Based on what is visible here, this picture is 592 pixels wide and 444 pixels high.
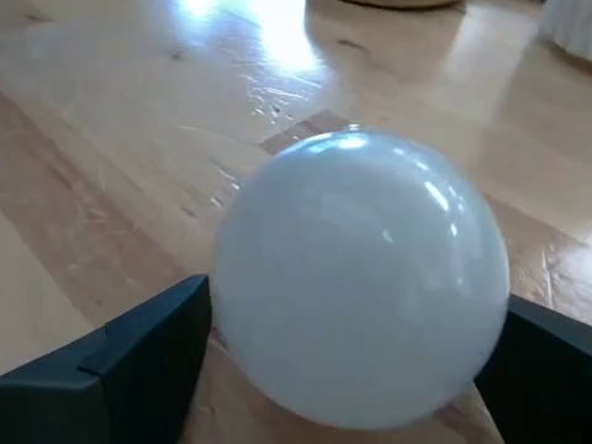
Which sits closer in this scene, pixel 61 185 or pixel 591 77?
pixel 61 185

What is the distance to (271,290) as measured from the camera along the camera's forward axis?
0.076 meters

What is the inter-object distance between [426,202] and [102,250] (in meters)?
0.096

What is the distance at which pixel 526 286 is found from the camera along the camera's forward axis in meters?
0.123

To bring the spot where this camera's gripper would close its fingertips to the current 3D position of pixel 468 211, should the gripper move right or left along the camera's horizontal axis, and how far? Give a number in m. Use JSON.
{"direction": "right", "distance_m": 0.023}

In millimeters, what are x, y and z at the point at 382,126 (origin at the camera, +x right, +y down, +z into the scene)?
(39, -43, 180)

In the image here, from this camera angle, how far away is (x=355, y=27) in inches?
10.23

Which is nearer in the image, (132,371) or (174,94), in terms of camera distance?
(132,371)

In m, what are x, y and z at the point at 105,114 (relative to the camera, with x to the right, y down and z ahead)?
(-0.083, -0.047, 0.172)

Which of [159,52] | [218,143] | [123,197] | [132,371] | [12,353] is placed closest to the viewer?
[132,371]

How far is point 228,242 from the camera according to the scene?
0.276 feet

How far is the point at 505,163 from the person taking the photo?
16.7 centimetres

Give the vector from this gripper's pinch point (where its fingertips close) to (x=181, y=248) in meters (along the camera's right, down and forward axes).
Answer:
(-0.045, -0.011, 0.015)

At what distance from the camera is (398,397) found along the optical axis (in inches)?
2.82

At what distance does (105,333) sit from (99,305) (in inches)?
1.62

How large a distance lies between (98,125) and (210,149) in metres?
0.050

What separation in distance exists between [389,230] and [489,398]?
48 millimetres

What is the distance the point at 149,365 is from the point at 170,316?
0.011 metres

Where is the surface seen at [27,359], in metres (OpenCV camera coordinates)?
(-0.066, 0.034, 0.097)

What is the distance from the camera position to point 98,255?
120 mm

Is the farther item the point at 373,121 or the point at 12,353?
the point at 373,121

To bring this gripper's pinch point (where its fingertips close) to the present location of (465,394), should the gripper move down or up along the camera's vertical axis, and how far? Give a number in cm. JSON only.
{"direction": "down", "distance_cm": 2.4}

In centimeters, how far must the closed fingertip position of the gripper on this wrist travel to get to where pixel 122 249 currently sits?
6.5

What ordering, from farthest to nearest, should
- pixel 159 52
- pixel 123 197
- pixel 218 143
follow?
pixel 159 52 > pixel 218 143 > pixel 123 197

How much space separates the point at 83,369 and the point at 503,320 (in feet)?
0.244

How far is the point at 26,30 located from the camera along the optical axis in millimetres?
225

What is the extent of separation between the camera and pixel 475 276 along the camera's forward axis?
0.073 meters
